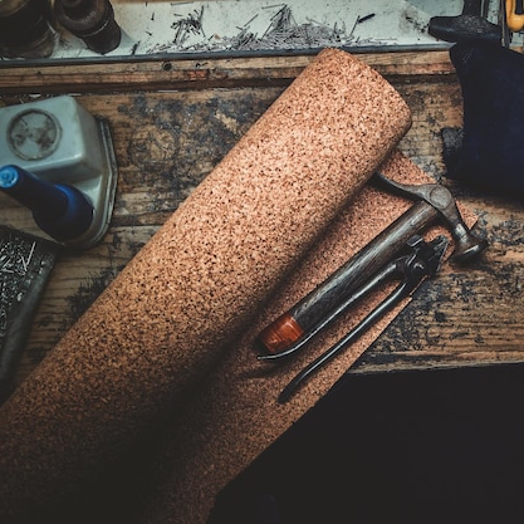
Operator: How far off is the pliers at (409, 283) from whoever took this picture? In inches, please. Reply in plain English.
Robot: The pliers at (409, 283) sits about 21.6 inches away.
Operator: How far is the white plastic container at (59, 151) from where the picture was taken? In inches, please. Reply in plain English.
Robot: Looks like 20.1 inches.
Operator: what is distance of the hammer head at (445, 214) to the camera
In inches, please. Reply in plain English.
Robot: 21.8 inches from the camera.
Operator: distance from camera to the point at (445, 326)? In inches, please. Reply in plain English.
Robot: Roughly 22.4 inches.
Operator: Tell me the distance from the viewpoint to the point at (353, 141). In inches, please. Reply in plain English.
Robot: 20.2 inches, roughly.
